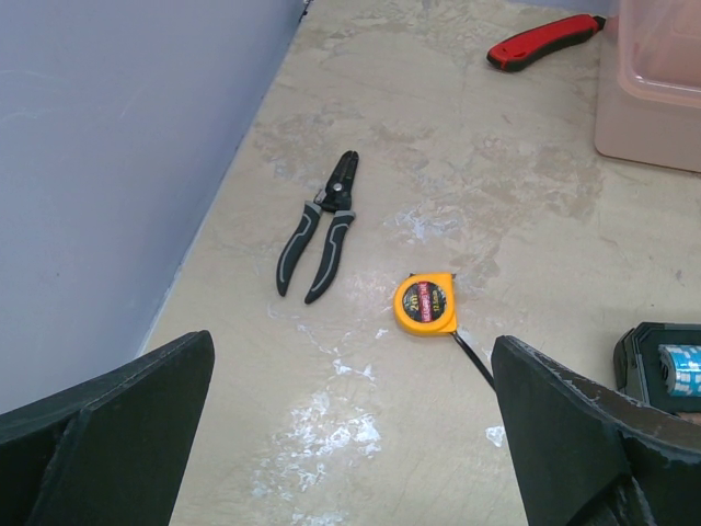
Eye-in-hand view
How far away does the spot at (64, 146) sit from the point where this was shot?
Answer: Depth: 36.0 centimetres.
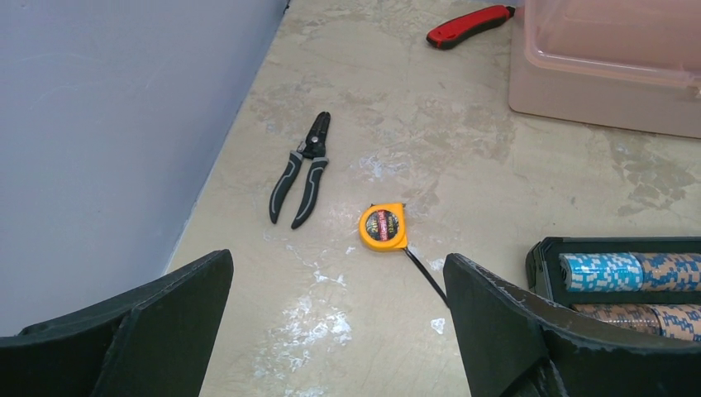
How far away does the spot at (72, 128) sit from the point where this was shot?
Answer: Depth: 31.6 centimetres.
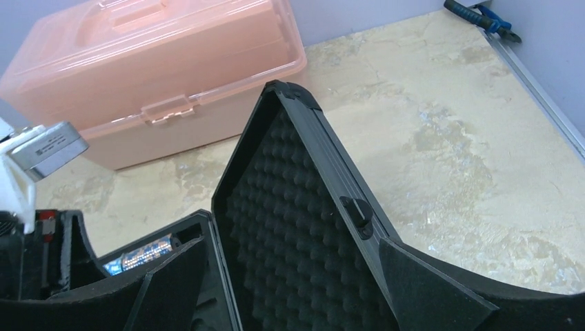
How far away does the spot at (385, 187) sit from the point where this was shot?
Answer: Depth: 42.1 centimetres.
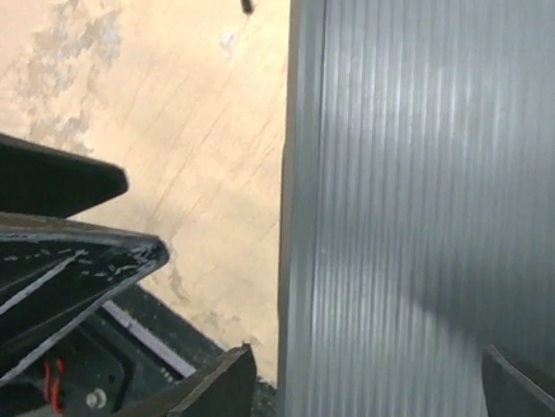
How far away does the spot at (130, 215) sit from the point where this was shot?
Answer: Depth: 41.5 centimetres.
